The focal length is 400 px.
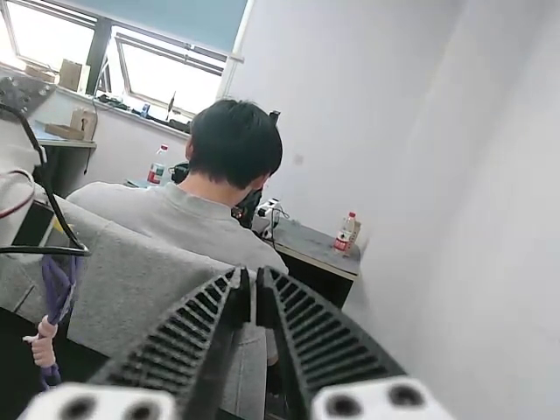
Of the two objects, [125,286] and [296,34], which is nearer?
[125,286]

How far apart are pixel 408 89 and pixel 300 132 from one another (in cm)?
65.4

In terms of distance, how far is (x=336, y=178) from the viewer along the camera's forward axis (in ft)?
7.869

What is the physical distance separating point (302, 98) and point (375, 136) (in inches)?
19.27

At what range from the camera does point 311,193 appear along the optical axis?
2.434 meters

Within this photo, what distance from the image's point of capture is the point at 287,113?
2401 millimetres

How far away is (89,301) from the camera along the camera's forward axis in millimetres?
631

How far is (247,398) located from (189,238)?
0.285 metres

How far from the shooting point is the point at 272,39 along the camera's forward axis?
2363 mm

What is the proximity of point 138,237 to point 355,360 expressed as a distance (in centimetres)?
59.5

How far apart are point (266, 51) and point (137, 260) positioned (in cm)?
203.0

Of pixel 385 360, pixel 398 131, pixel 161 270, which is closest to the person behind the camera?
pixel 385 360

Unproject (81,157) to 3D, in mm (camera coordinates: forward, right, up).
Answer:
(2704, -1310, 332)

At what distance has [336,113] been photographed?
92.64 inches

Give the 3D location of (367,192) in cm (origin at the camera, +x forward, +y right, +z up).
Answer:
(237.5, 55.7, 8.3)

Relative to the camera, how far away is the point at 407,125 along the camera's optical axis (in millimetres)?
2286

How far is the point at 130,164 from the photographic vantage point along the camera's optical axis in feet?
8.731

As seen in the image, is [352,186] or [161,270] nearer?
[161,270]

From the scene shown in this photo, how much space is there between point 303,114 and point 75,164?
1.586m

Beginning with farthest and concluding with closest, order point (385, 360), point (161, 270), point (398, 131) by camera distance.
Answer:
point (398, 131)
point (161, 270)
point (385, 360)

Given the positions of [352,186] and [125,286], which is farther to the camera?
[352,186]

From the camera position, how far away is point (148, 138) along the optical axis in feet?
8.581

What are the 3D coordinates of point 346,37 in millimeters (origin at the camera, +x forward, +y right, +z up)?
(2286, 413, 969)
